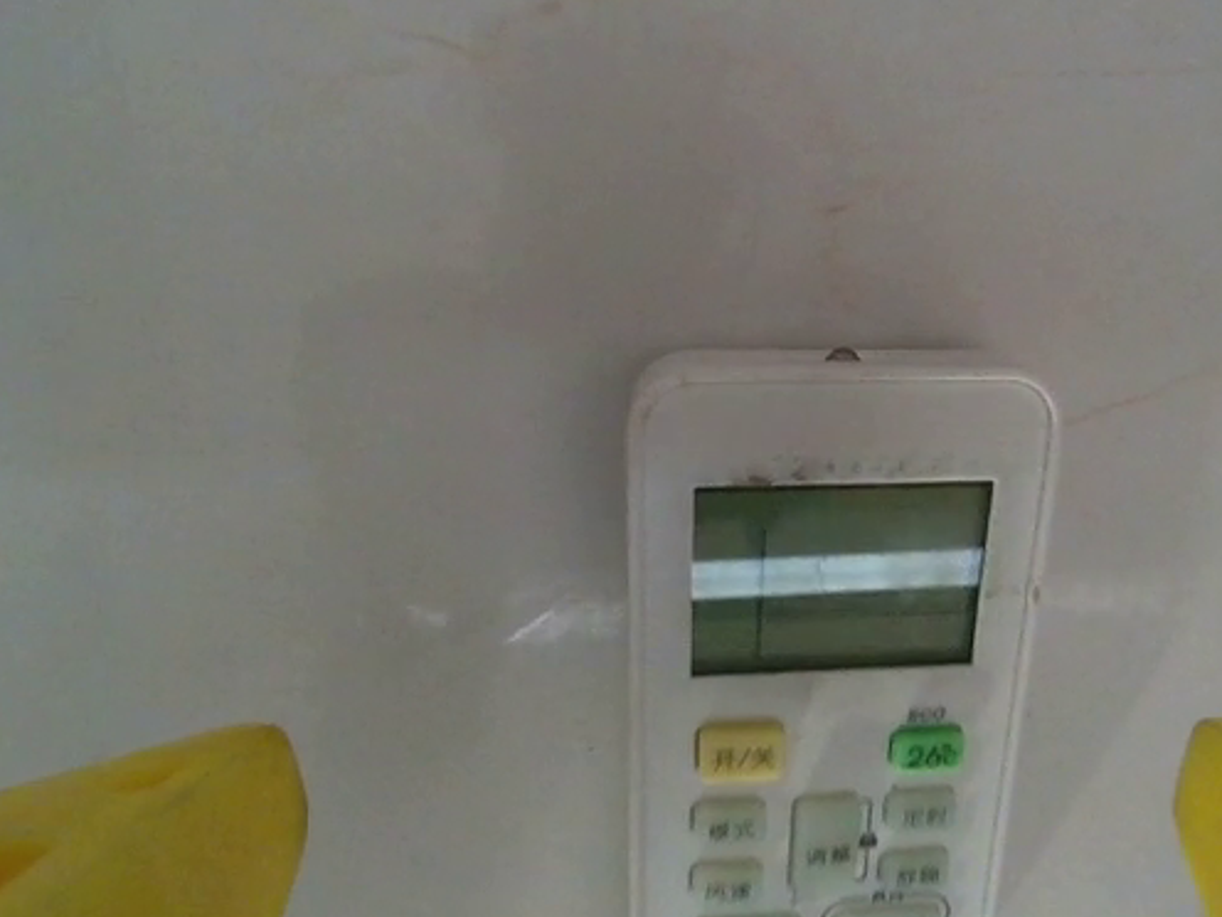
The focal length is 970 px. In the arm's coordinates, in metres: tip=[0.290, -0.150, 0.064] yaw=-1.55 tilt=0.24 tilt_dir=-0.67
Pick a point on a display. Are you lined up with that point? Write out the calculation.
Display: at (836, 580)
Spot straight below the gripper: (702, 625)
Gap right in the picture ≈ 0.017 m
Gap up in the picture ≈ 0.005 m
Picture right, in the arm's axes = (cos(yaw), sin(yaw)) = (cos(-1.55), sin(-1.55)) = (0.021, -1.000)
Picture up, in the arm's axes = (-sin(yaw), cos(yaw)) = (1.000, 0.021)
Move = gap right · picture right + gap up · picture up = 0.017 · (0.021, -1.000) + 0.005 · (1.000, 0.021) = (0.005, -0.017) m
New position = tip + move = (0.290, -0.150) + (0.005, -0.017) = (0.295, -0.167) m
Distance to move = √(0.005² + (-0.017)²) = 0.018 m
Lined up (within 0.02 m)? 0.018 < 0.02, so yes
